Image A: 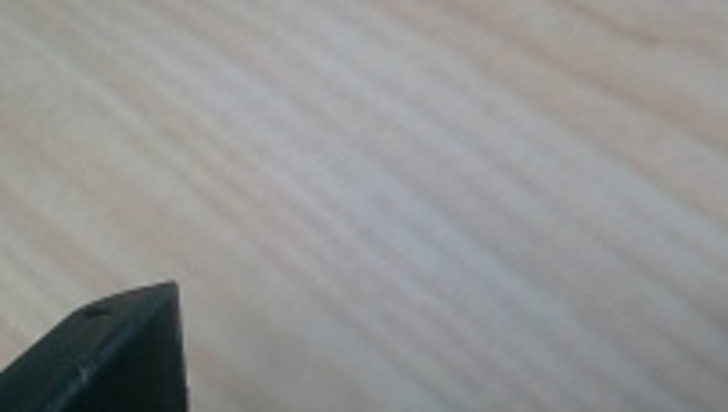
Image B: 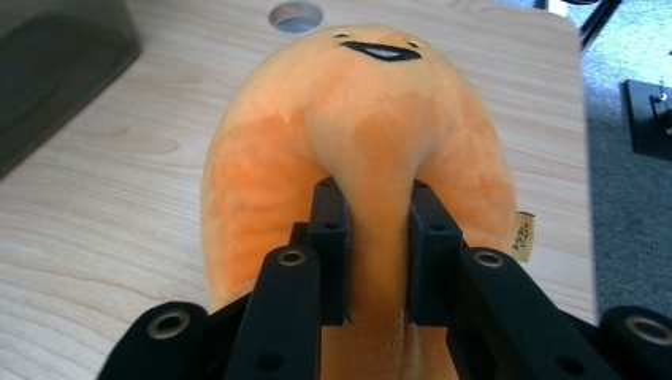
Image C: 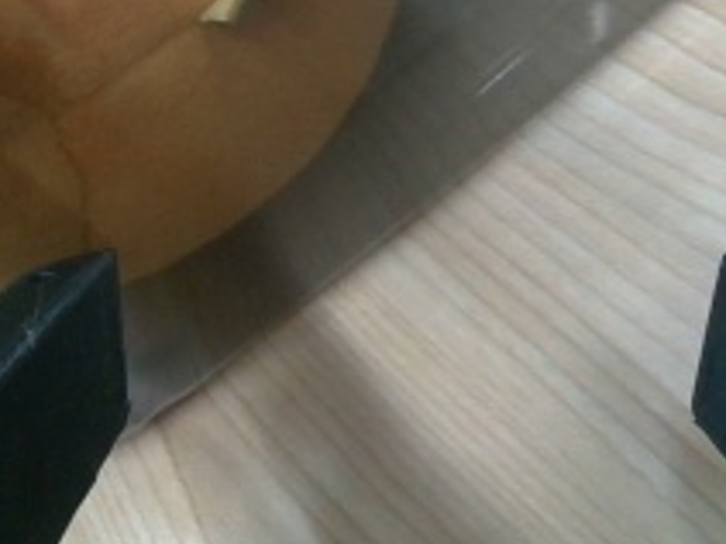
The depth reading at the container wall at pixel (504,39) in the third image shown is 0.160 m.
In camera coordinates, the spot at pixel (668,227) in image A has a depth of 0.129 m.
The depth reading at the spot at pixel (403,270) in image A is 0.130 m.
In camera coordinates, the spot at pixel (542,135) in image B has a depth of 0.249 m.
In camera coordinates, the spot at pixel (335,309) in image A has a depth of 0.127 m.
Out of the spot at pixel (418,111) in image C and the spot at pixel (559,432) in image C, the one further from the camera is the spot at pixel (418,111) in image C.
